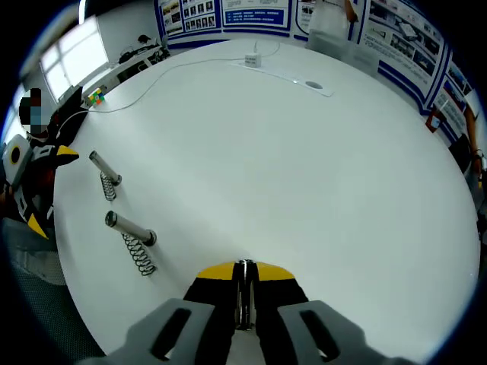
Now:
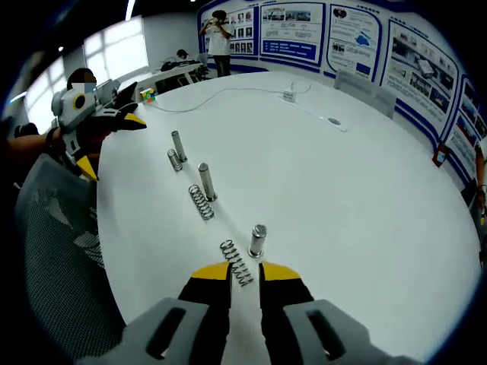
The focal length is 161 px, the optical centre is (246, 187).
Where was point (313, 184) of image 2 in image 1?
[292, 188]
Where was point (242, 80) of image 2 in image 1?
[197, 54]
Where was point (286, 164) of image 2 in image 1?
[248, 161]
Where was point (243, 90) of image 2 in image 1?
[197, 64]
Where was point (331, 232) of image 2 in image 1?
[322, 266]
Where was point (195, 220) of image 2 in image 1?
[138, 271]
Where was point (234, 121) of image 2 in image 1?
[179, 106]
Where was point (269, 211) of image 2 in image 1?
[226, 250]
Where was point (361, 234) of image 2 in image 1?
[363, 256]
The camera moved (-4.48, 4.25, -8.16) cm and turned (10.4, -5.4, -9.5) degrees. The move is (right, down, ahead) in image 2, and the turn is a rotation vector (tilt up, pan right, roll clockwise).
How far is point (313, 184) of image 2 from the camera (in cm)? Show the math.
In image 1: (292, 188)
Lens distortion: small
Corrected for the turn = (292, 188) rotated by (-10.4, 5.4, 9.5) degrees = (307, 227)
Shift in y = 227 − 184 = 43 px
Pixels from centre = 227 − 187 = 40 px
Depth = (focal length × move down − pixels from centre × move ahead) / shift = (161 × 4.25 − 40 × (-8.16)) / 43 = (684.25 − (-326.4)) / 43 = 1010.65 / 43 = 23.5 cm
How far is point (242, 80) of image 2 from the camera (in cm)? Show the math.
In image 1: (197, 54)
Lens distortion: too large to triangulate
Estimated depth ≈ 65.1 cm
